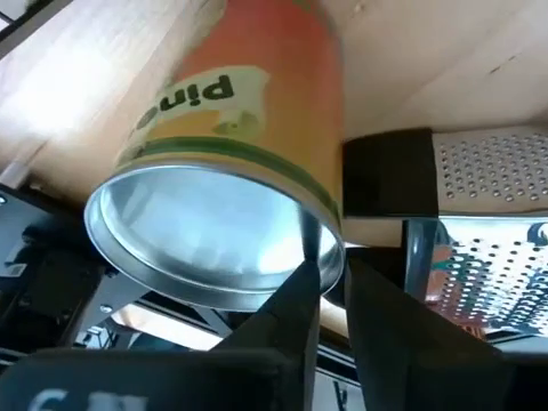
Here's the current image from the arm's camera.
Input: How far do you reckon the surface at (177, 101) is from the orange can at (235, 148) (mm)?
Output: ~25 mm
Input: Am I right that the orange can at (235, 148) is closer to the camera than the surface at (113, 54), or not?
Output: yes
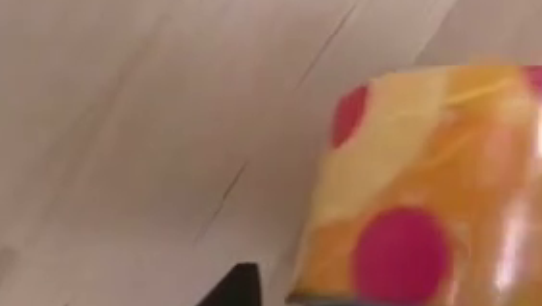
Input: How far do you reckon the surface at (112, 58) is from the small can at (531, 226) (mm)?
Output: ~73 mm
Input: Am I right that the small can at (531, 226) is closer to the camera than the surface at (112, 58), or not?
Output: yes
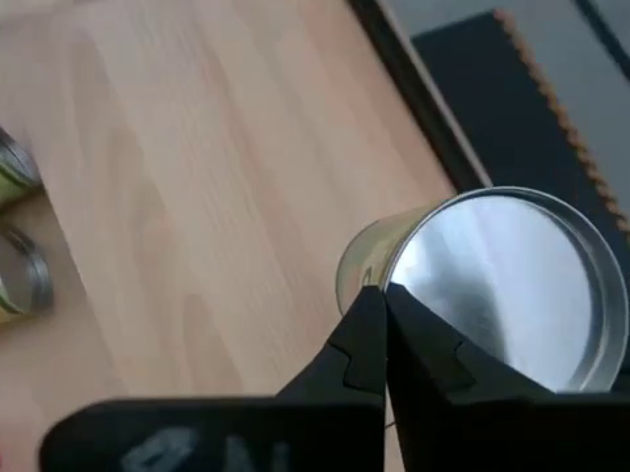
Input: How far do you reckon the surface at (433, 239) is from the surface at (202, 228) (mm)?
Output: ~236 mm
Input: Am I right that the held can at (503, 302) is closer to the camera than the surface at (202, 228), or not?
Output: yes
